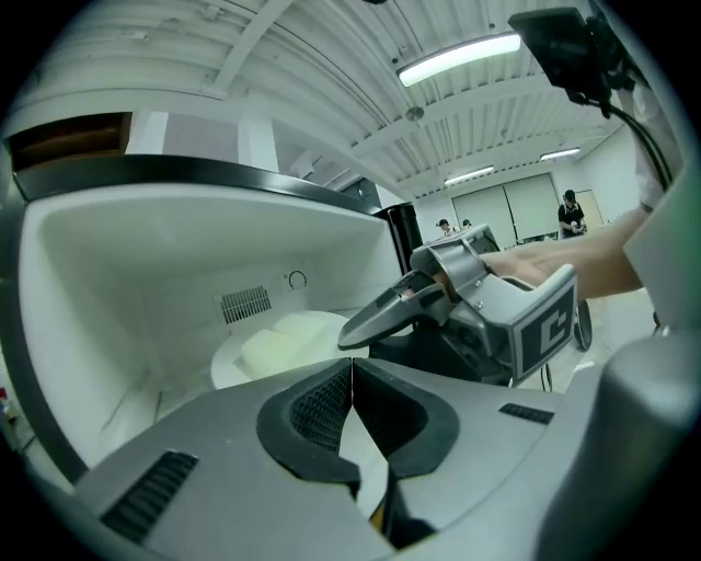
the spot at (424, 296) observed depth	13.4cm
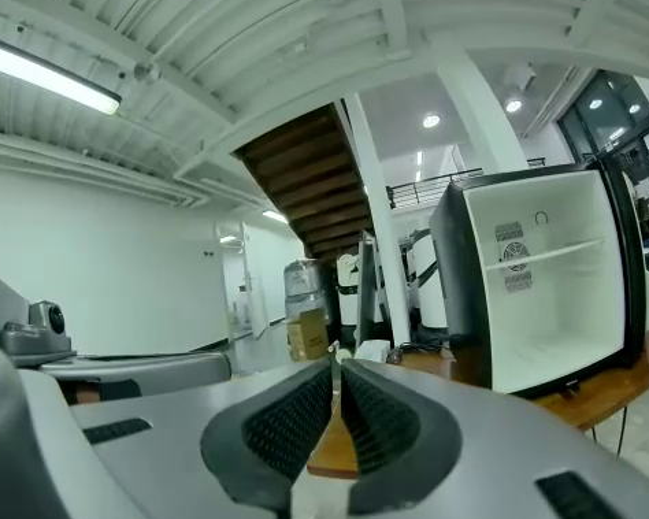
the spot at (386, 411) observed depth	6.5cm
